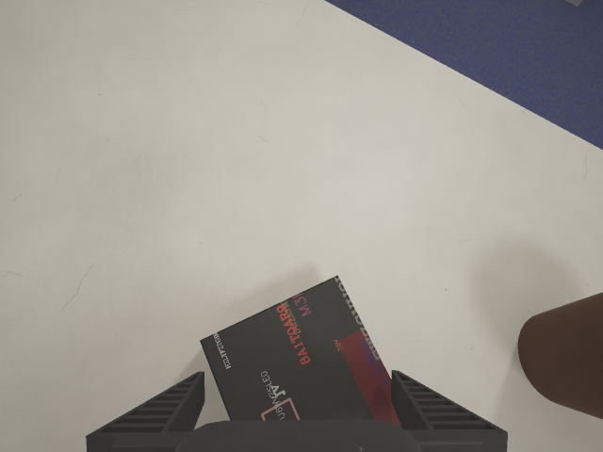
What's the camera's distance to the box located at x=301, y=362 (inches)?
around 5.9 inches
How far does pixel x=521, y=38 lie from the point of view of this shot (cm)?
around 150.3 centimetres
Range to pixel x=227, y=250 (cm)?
around 19.1 centimetres
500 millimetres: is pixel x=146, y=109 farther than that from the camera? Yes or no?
no
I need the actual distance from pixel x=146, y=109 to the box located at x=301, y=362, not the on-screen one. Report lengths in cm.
around 17.6 centimetres
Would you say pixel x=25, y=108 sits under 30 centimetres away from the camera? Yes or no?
yes
